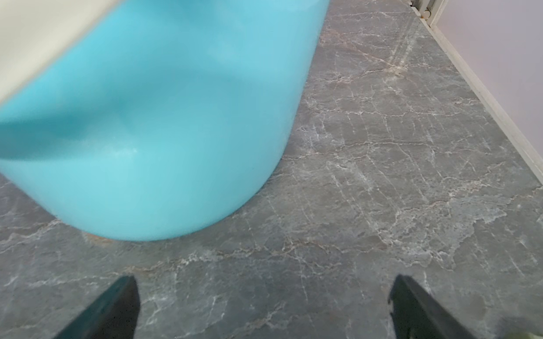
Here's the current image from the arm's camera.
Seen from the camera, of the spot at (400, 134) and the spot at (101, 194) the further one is the spot at (400, 134).
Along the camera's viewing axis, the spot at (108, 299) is eight centimetres out.
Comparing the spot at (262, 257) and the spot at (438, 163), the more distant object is the spot at (438, 163).
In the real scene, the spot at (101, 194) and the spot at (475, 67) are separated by forty-two centimetres, point to point.
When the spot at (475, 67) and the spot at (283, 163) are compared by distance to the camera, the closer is the spot at (283, 163).
